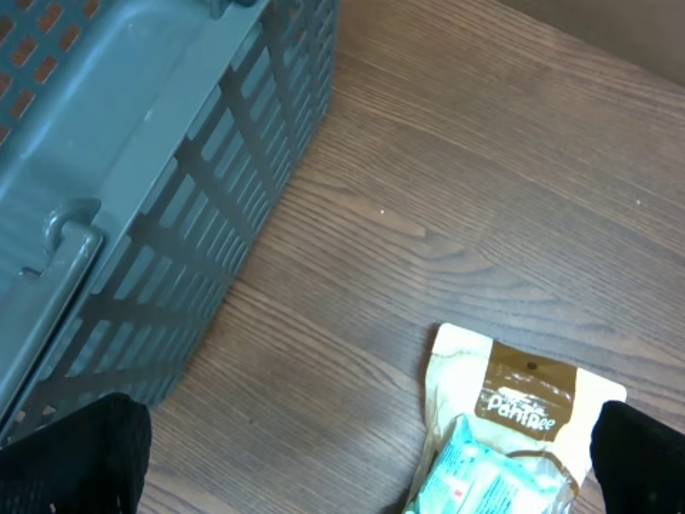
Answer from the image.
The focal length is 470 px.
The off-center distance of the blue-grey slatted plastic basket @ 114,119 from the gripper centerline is 23.3 cm to the left.
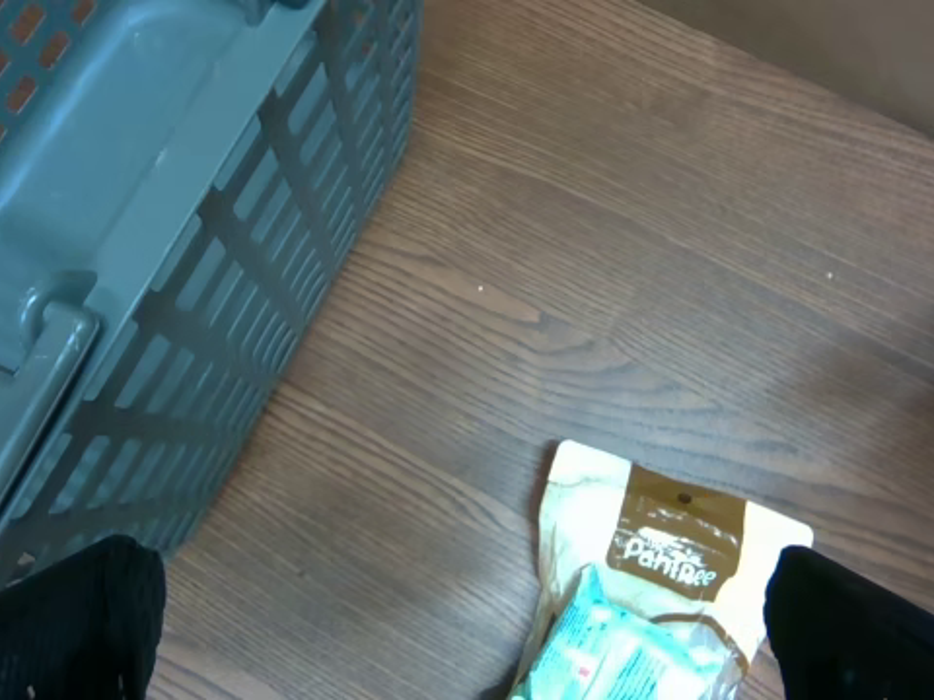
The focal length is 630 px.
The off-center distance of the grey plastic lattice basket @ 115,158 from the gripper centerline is 22.9 cm to the left.
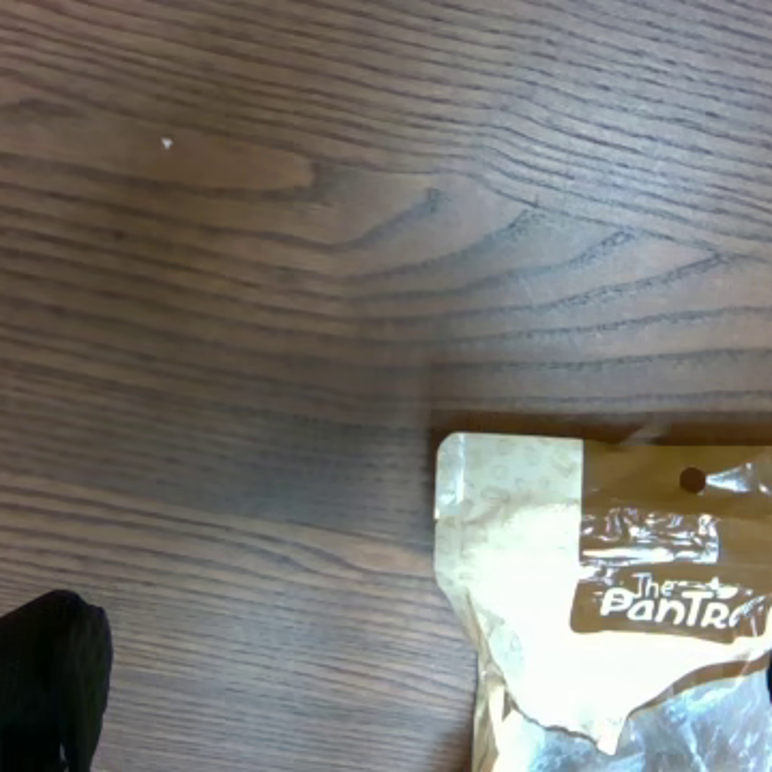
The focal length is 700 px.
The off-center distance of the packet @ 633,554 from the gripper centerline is 6.0 cm to the right.
